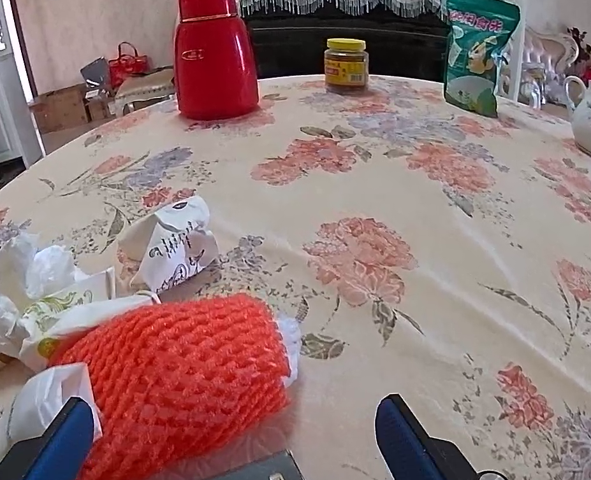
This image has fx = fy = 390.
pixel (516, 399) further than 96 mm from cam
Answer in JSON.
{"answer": true}
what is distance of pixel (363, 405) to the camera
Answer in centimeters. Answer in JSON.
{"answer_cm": 19.9}
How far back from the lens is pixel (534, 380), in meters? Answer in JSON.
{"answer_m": 0.208}
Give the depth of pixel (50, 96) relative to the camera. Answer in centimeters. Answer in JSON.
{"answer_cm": 322.7}
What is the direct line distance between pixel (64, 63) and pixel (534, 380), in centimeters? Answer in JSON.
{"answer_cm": 438.5}
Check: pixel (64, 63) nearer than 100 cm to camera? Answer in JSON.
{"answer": false}
